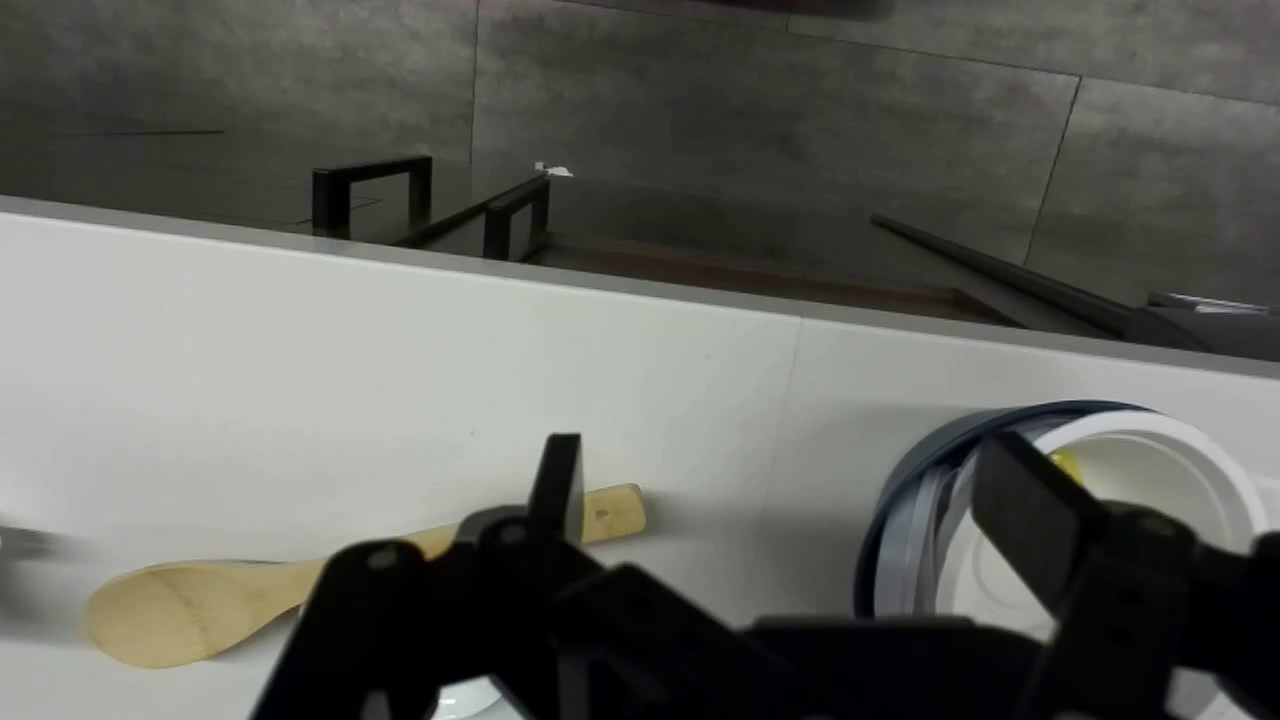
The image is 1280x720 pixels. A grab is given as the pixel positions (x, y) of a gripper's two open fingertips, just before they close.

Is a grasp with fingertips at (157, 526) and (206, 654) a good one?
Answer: Yes

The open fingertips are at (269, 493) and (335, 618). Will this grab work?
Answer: No

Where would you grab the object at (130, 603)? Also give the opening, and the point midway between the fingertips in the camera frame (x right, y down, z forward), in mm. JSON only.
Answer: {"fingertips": [[188, 521], [255, 643]], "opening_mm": 81, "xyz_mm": [-229, 120, 401]}

